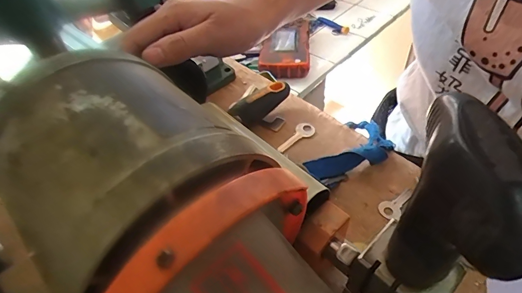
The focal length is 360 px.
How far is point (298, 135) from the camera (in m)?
0.363
